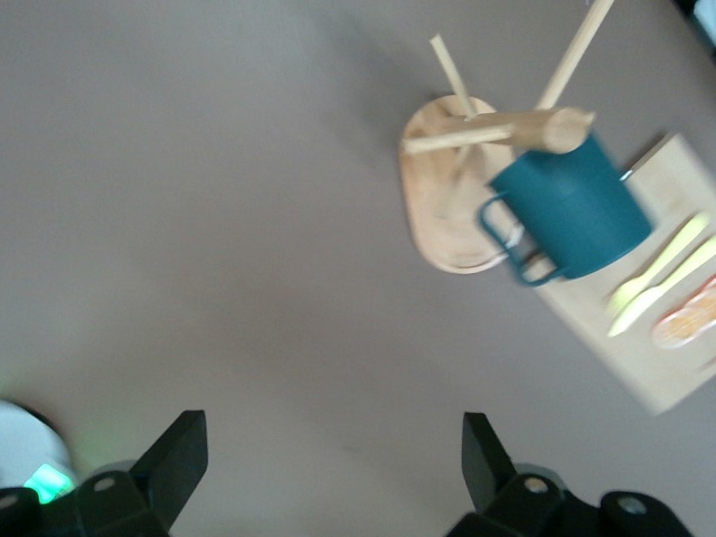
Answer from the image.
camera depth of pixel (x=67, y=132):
498 mm
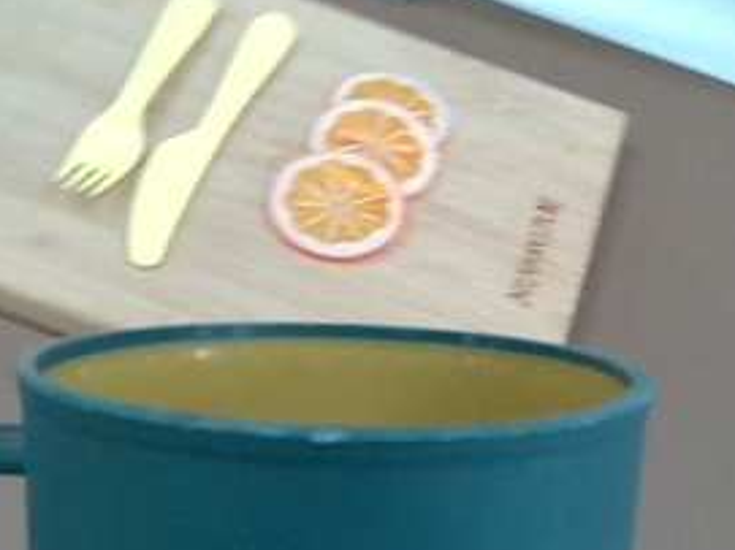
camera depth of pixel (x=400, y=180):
470 mm
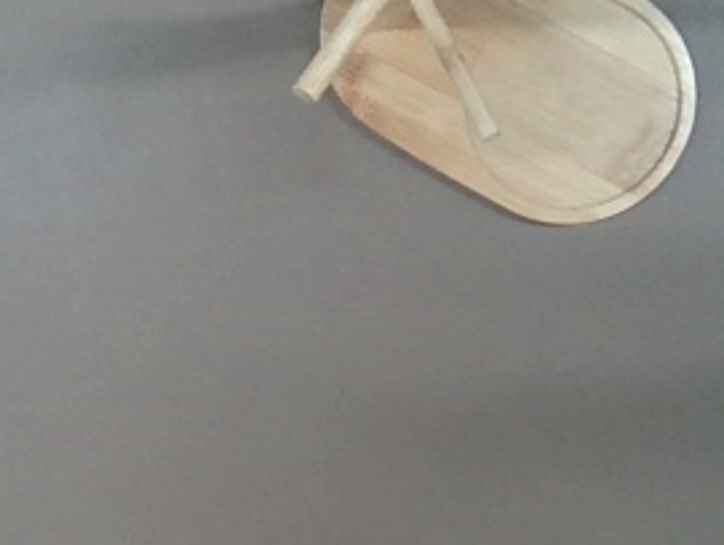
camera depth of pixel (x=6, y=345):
608 mm
